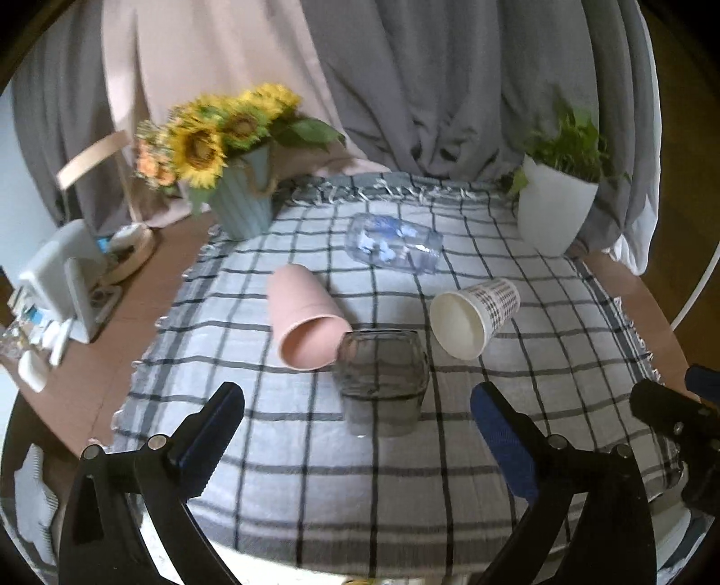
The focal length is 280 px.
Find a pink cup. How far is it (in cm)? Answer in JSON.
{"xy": [318, 334], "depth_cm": 30.2}
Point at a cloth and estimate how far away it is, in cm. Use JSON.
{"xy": [301, 492], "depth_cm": 19.1}
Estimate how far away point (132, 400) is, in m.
0.246
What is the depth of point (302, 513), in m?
0.178
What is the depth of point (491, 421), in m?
0.086
